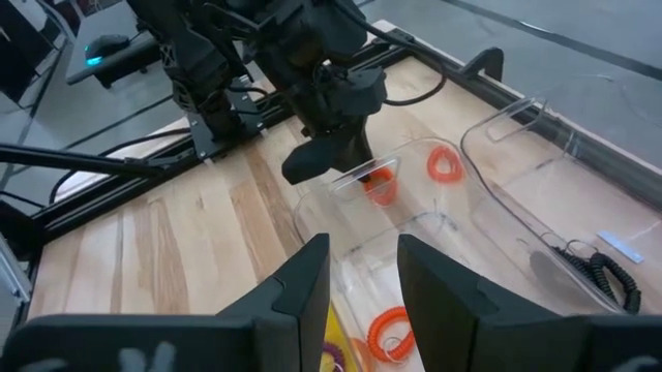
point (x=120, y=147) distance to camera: 0.664 m
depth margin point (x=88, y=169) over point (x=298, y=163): 0.153 m
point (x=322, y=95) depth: 0.358 m
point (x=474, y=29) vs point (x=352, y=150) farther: point (x=474, y=29)
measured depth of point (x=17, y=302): 0.481 m
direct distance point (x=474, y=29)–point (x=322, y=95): 2.515 m
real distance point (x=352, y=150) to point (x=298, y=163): 0.078 m
